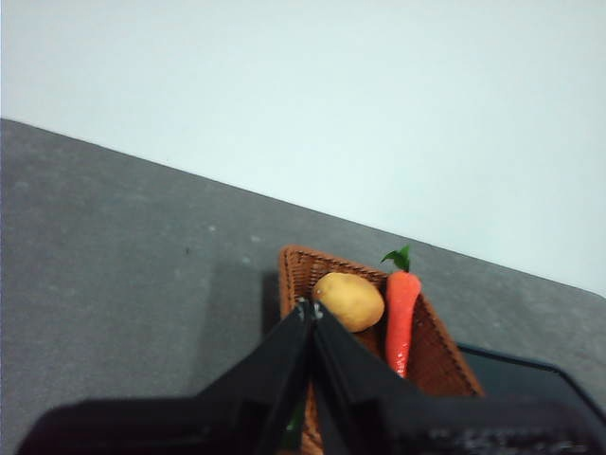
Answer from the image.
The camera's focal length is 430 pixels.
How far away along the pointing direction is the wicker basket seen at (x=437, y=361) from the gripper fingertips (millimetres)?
253
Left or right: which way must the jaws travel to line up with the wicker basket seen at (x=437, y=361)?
right
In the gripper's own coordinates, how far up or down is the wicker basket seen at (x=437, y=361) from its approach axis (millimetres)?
212 down
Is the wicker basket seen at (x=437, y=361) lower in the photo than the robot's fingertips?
yes
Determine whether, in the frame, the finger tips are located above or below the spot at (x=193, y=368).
above
